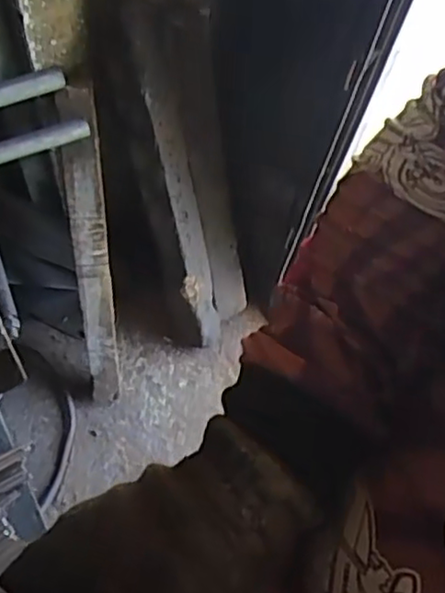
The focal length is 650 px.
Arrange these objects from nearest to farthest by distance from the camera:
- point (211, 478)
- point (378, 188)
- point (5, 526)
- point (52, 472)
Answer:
point (211, 478), point (378, 188), point (5, 526), point (52, 472)

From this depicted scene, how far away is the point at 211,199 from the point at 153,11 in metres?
0.405

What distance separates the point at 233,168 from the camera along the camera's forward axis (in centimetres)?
115.2

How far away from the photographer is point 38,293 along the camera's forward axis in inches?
51.45

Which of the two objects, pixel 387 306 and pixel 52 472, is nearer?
pixel 387 306

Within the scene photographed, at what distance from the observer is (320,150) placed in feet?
3.705

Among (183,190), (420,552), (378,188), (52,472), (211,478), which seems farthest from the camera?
(52,472)

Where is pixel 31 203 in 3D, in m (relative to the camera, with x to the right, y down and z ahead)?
(-0.360, -0.175, 1.195)

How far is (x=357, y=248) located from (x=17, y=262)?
3.245ft

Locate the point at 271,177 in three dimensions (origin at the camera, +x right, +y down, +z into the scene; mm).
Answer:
(89, -216, 1180)

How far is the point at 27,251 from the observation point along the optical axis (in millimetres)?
1199

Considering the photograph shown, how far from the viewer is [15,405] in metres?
1.252

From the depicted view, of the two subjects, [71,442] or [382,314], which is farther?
[71,442]

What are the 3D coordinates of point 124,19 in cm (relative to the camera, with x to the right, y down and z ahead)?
(-13.1, -37.3, 84.5)

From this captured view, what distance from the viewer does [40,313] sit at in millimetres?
1315

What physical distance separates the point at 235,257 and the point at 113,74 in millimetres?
512

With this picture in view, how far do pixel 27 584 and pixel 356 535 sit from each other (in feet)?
0.442

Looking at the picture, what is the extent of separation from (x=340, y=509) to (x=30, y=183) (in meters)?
1.015

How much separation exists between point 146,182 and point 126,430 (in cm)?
50.2

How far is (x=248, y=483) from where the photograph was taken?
10.66 inches

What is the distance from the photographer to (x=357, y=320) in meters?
0.296

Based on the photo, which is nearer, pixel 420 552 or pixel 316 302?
pixel 420 552

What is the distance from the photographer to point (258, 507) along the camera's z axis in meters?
0.272
